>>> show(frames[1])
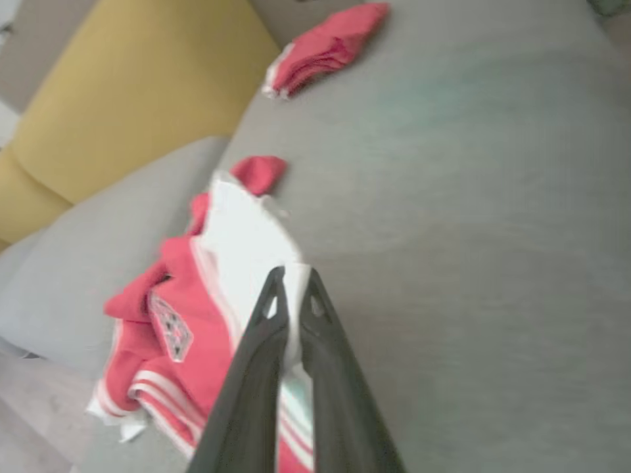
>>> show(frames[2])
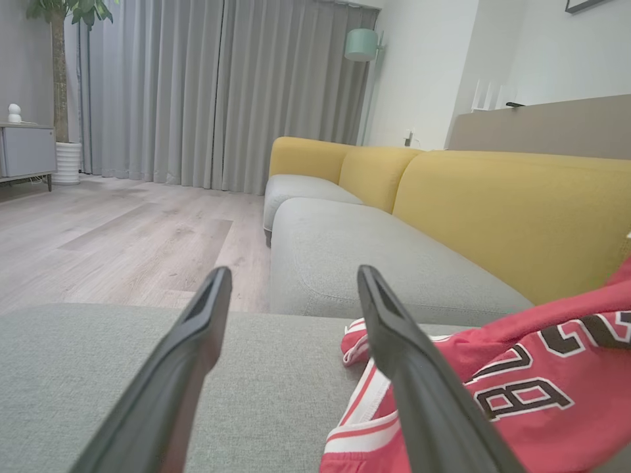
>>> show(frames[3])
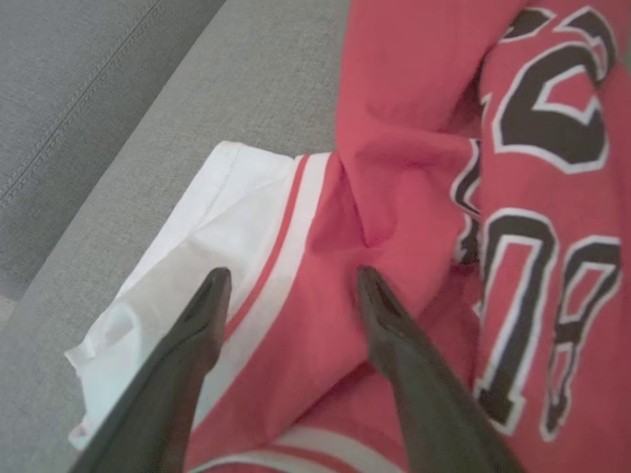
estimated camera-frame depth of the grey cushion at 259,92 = 7.6 in
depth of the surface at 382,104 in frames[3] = 5.0 in
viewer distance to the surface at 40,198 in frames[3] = 10.9 in
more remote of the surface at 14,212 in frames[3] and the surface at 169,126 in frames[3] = the surface at 14,212 in frames[3]
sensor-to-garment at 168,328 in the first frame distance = 9.3 in
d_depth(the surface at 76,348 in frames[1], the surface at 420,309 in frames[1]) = 13.2 in
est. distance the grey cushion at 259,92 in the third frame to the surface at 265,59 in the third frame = 1.0 in
